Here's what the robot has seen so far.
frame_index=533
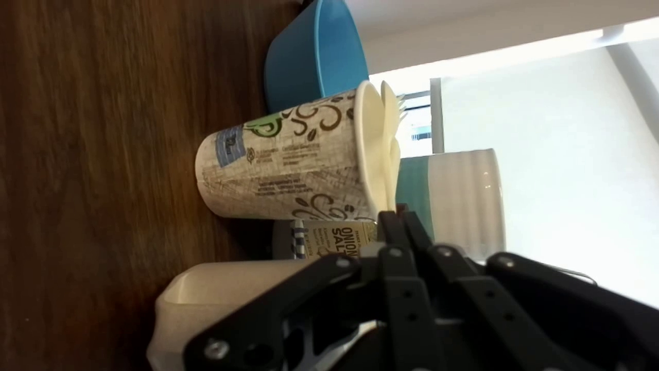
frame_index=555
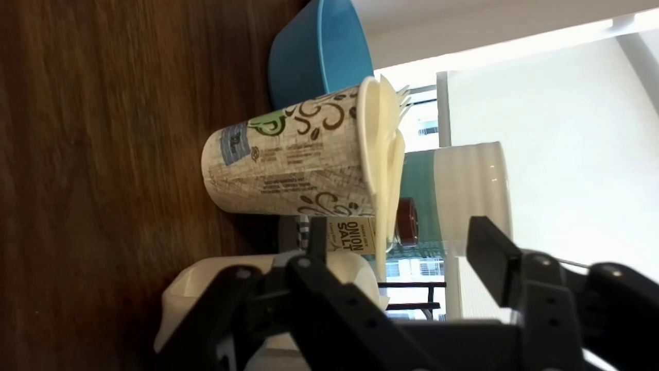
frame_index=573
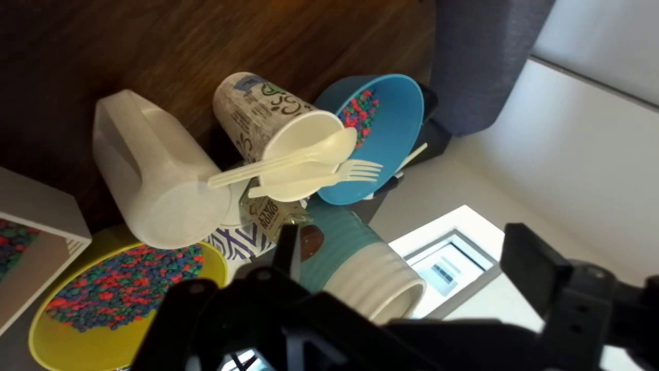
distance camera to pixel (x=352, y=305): 0.44 m.
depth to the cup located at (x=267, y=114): 0.31 m.
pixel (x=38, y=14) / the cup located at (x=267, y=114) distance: 0.16 m.
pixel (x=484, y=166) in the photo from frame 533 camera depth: 0.40 m.
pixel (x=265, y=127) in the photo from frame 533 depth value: 0.23 m.
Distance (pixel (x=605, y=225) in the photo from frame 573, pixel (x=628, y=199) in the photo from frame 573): 0.14 m.
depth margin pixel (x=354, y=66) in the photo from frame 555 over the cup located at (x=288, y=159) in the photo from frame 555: 0.22 m.
